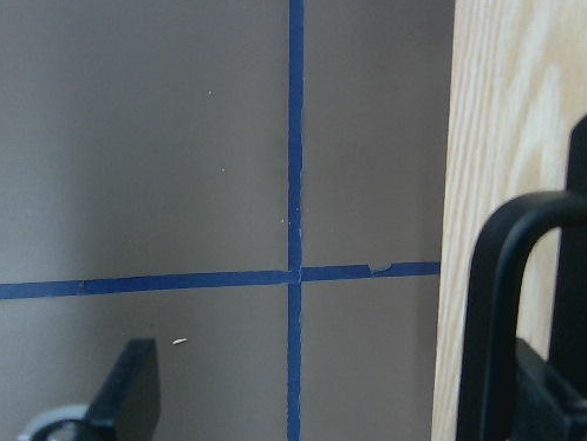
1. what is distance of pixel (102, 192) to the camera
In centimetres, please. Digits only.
34.0
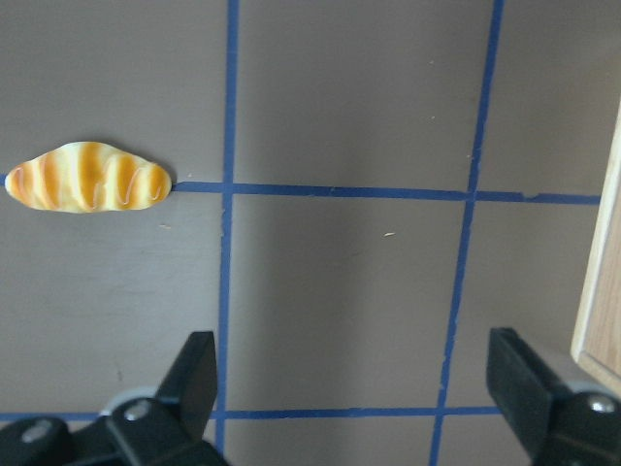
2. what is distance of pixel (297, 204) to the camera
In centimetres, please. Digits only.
43.3
